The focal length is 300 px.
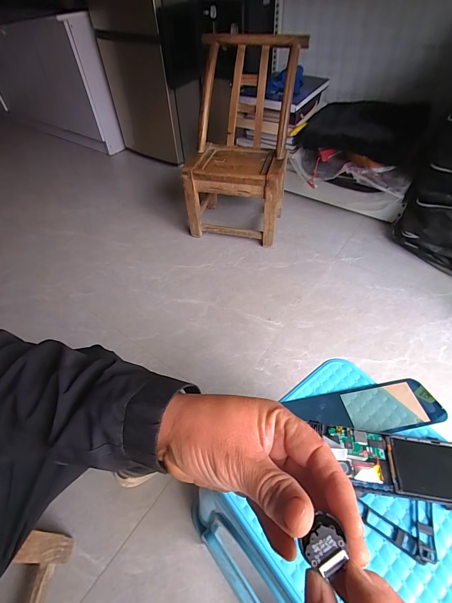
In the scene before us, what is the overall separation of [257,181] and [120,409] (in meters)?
1.070

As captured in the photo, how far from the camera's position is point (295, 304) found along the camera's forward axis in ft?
3.764

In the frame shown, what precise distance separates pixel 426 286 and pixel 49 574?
139.1 cm

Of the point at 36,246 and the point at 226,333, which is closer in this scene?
the point at 226,333

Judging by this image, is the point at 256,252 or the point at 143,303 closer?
the point at 143,303

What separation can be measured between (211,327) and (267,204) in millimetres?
529

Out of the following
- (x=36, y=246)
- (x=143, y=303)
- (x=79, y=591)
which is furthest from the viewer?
(x=36, y=246)

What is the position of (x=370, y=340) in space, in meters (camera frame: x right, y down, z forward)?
(0.489, 0.130, 1.026)

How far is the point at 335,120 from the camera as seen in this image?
4.207 ft

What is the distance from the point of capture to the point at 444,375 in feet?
3.049

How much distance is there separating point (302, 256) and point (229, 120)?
621 millimetres

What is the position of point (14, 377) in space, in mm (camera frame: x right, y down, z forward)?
(-200, 72, 286)

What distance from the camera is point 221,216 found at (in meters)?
1.568

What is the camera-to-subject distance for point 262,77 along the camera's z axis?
3.478 feet

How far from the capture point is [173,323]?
112.0cm

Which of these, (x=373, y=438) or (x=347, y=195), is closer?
(x=373, y=438)

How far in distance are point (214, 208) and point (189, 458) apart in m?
1.482

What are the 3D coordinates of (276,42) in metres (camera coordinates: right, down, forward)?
(0.176, -0.913, 1.068)

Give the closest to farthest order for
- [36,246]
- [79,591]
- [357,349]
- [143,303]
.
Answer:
[79,591] < [357,349] < [143,303] < [36,246]

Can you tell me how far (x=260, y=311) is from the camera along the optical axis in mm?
1129

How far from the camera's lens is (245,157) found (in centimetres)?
125.5

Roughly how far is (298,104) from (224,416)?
4.764 ft

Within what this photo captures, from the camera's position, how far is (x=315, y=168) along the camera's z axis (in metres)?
1.334
